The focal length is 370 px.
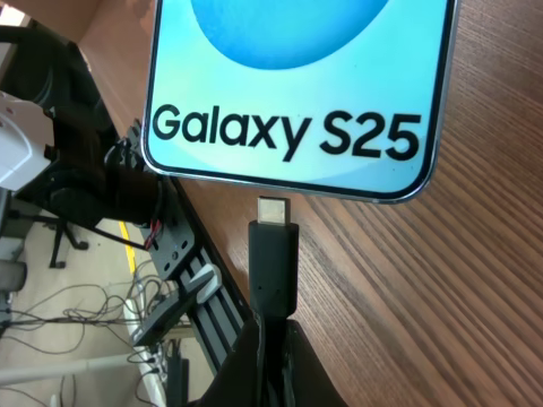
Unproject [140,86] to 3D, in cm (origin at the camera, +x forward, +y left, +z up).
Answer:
(55.4, 19.8, 17.7)

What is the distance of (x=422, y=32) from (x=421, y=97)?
0.013 metres

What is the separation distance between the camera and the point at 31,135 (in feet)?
0.956

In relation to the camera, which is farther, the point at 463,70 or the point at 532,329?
the point at 463,70

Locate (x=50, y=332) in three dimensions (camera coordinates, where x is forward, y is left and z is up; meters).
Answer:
(2.079, 1.259, -0.738)

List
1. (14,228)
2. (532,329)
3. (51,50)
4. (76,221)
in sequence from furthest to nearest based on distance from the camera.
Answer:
(14,228) > (51,50) > (76,221) > (532,329)

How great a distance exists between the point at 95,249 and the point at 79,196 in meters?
1.844

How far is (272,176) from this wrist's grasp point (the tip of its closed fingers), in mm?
43

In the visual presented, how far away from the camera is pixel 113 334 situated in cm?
169.2

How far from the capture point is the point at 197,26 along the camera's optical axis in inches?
3.40

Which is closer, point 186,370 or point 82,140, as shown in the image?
point 82,140

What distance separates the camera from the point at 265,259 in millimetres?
94

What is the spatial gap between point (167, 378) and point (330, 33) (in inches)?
62.97

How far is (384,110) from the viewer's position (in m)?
0.070

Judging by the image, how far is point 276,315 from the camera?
93 mm

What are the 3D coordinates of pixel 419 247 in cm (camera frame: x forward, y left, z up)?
(26.0, -10.5, -3.1)

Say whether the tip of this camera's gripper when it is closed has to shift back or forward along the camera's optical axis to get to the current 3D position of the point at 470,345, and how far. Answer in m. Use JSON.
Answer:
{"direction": "forward", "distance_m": 0.135}

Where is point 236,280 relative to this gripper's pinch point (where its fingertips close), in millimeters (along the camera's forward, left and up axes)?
(265, 34, -41)

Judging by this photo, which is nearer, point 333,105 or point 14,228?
point 333,105

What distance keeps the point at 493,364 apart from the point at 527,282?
5.4 centimetres

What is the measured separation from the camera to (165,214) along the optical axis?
40.3 centimetres

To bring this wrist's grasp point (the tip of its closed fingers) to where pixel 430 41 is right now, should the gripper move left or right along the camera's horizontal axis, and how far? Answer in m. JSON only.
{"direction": "right", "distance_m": 0.029}

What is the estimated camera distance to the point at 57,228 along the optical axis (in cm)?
225.7

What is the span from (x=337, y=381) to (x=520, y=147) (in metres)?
0.209

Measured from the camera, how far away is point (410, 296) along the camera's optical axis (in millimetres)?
257

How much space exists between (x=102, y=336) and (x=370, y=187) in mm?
1976

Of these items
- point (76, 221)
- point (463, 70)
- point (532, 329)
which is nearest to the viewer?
point (532, 329)
